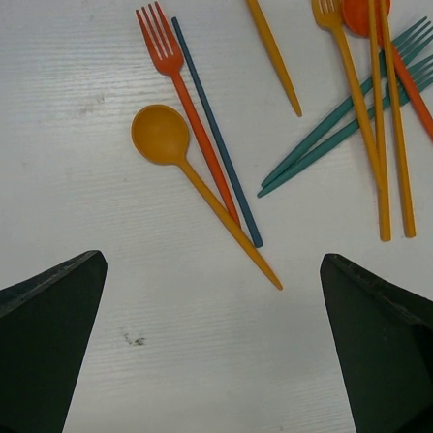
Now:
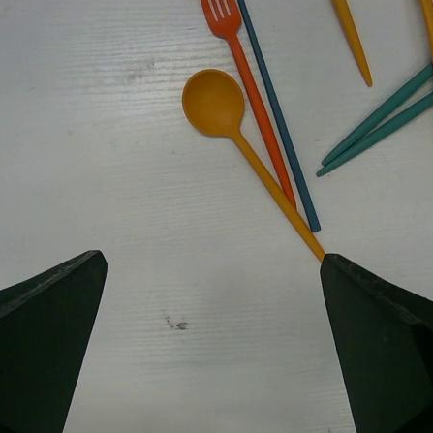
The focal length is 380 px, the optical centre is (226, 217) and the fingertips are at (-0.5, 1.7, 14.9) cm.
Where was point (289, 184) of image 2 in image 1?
[233, 205]
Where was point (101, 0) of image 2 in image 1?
[51, 40]
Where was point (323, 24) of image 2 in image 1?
[256, 63]
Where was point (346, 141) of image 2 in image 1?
[281, 165]
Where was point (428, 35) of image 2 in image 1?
[346, 72]
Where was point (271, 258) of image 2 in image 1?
[220, 273]
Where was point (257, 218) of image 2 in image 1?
[206, 237]
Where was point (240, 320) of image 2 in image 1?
[194, 332]
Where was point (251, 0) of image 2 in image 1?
[190, 41]
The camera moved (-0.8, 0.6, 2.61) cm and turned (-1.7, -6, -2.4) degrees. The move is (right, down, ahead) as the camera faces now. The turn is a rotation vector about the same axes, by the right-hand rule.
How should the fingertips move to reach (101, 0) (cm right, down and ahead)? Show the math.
Match in image 1: (51, 40)
Lens distortion: small
With the camera's turn undone = (51, 40) rotated by (1.7, 6, 2.4) degrees = (103, 27)
Parallax in y = 27 - 0 = 27 px
Pixels from centre = 27 - 217 = -190 px
Depth = (focal length * move down - pixels from centre * move ahead) / parallax = (380 * 0.6 - (-190) * 2.61) / 27 = (228 - (-495.9)) / 27 = 723.9 / 27 = 26.8 cm
Right of the camera ~ -9.0 cm
Down from the camera ~ -15.5 cm
From the fingertips = (right, down, depth) - fingertips = (-9.0, -15.5, 26.8) - (-0.5, 1.7, 14.9) = (-8.5, -17.2, 11.9) cm
If I closed now, would that point be between the fingertips? no
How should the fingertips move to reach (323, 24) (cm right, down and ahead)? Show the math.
Match in image 1: (256, 63)
Lens distortion: small
With the camera's turn undone = (256, 63) rotated by (1.7, 6, 2.4) degrees = (304, 50)
Parallax in y = 50 - 24 = 26 px
Pixels from centre = 50 - 217 = -167 px
Depth = (focal length * move down - pixels from centre * move ahead) / parallax = (380 * 0.6 - (-167) * 2.61) / 26 = (228 - (-435.87)) / 26 = 663.87 / 26 = 25.5 cm
Right of the camera ~ 6.6 cm
Down from the camera ~ -13.1 cm
From the fingertips = (right, down, depth) - fingertips = (6.6, -13.1, 25.5) - (-0.5, 1.7, 14.9) = (7.1, -14.8, 10.6) cm
If I closed now, would that point be between the fingertips? no
